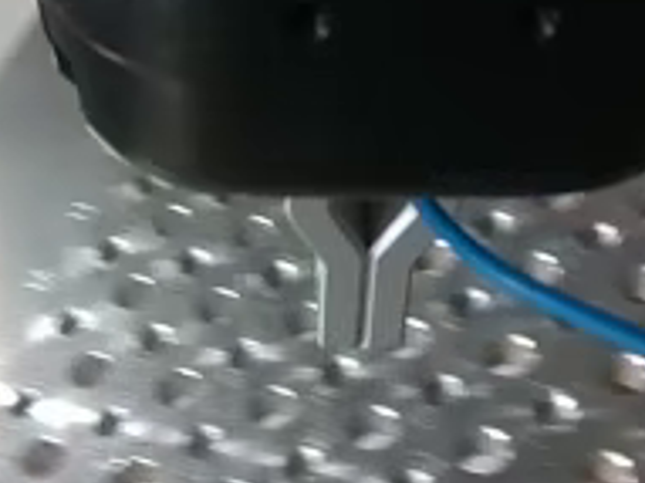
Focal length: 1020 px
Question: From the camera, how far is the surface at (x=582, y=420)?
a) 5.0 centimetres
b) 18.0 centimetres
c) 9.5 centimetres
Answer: b) 18.0 centimetres

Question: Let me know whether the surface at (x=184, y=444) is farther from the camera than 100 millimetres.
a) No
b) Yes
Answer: b) Yes

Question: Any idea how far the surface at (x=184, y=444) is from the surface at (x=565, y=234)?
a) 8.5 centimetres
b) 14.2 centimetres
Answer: a) 8.5 centimetres

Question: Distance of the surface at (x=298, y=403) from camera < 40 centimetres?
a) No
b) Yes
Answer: b) Yes

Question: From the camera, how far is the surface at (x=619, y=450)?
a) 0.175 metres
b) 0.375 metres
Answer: a) 0.175 metres

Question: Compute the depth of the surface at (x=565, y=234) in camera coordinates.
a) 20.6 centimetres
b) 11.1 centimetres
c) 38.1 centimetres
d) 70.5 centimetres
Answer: a) 20.6 centimetres

